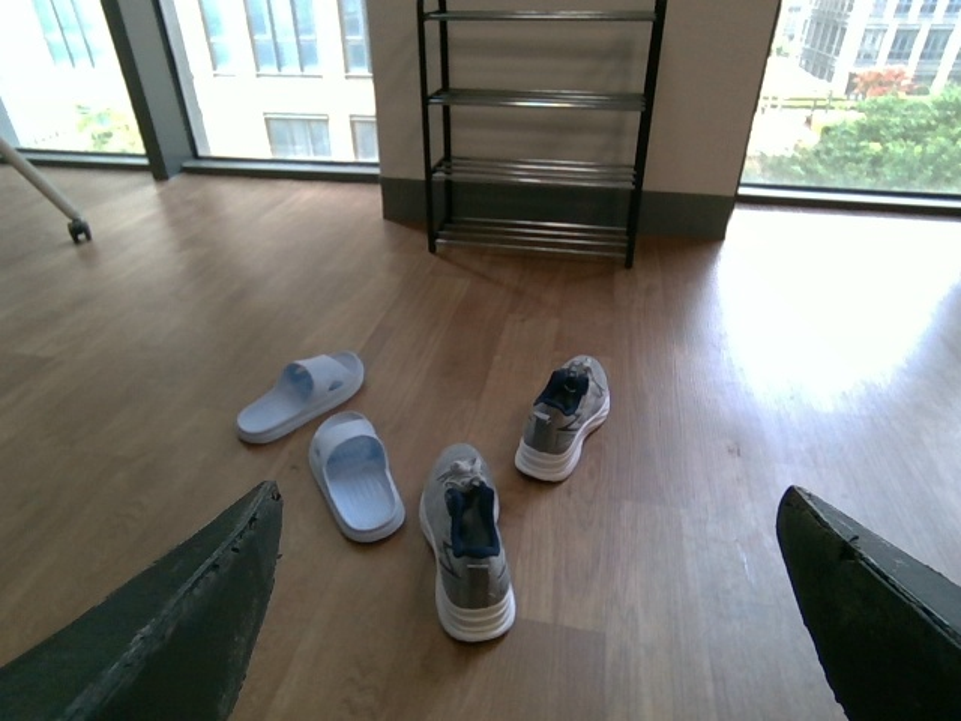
> I need to know which of the sneaker at (458, 499) and the rack at (439, 181) is farther from the camera.
The rack
> In the real world, how long is the sneaker at (458, 499)?
23.2 cm
> Judging by the image, how wide do you think the sneaker at (458, 499) is?
7.2 cm
